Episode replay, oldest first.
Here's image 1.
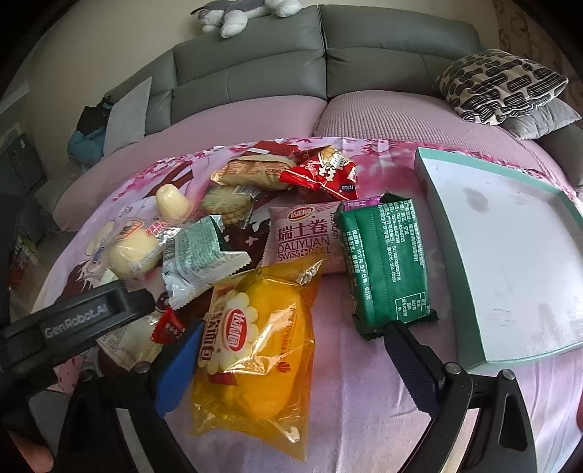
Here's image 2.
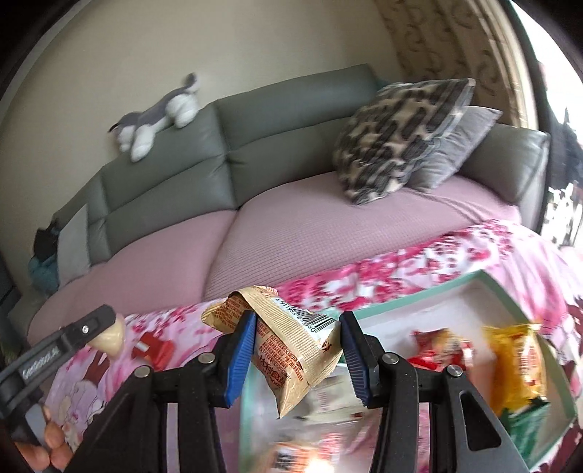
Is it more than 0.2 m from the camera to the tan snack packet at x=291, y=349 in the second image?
no
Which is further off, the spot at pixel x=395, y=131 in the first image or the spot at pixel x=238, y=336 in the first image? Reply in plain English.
Depth comparison of the spot at pixel x=395, y=131 in the first image and the spot at pixel x=238, y=336 in the first image: the farther is the spot at pixel x=395, y=131 in the first image.
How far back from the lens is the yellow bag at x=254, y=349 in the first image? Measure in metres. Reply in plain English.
The camera's distance to the yellow bag at x=254, y=349 in the first image comes out to 0.09 m.
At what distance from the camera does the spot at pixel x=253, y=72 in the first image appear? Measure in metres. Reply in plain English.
The spot at pixel x=253, y=72 in the first image is at a depth of 0.69 m.
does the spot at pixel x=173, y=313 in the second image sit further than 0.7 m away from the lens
no
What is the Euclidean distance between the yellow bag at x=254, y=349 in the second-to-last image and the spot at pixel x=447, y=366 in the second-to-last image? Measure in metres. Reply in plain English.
Measured point to point, the yellow bag at x=254, y=349 in the second-to-last image and the spot at pixel x=447, y=366 in the second-to-last image are 0.08 m apart.
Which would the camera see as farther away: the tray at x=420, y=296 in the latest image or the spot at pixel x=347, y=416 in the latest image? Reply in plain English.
For the tray at x=420, y=296 in the latest image versus the spot at pixel x=347, y=416 in the latest image, the deeper object is the tray at x=420, y=296 in the latest image.
